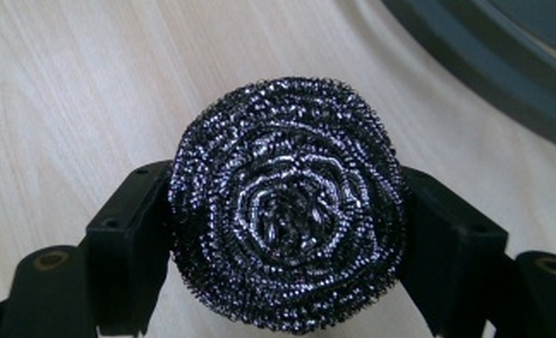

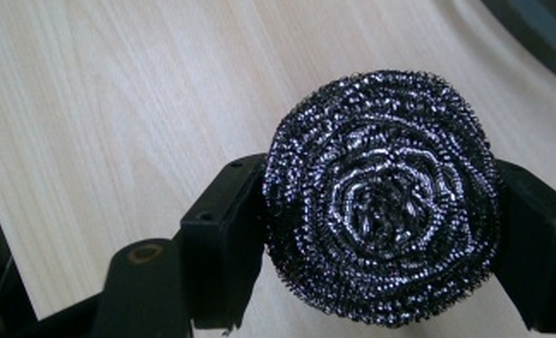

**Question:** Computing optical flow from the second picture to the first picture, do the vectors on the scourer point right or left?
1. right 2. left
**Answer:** 2. left

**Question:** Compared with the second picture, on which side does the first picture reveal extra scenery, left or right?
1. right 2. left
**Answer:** 1. right

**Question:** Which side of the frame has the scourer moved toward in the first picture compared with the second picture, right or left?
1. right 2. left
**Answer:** 2. left

